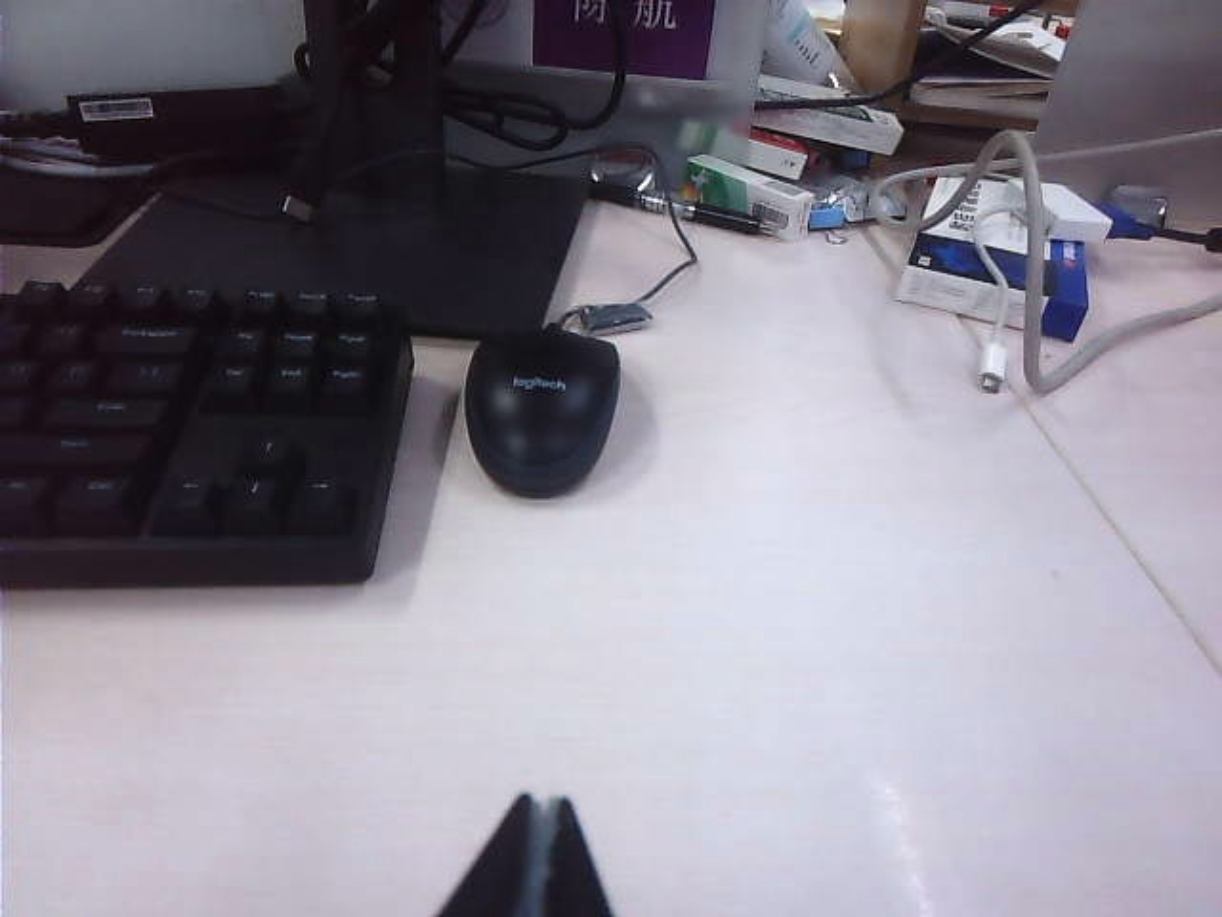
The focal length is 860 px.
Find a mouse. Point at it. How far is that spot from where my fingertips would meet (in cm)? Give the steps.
Where the fingertips would meet: pixel (542, 808), depth ≈ 9.5 cm
Mouse: pixel (543, 407), depth ≈ 32.6 cm
Forward = object depth - fingertip depth = 32.6 - 9.5 = 23.1 cm
Right of the fingertips ≈ -2.3 cm
Down from the fingertips ≈ -5.8 cm
Distance = sqrt(forward^2 + right^2 + down^2) = sqrt(23.1^2 + (-2.3)^2 + (-5.8)^2) = 23.9 cm
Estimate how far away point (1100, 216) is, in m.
0.53
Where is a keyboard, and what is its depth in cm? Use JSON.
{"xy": [184, 430], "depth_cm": 29.9}
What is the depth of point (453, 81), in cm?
55.8
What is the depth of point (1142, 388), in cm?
44.0
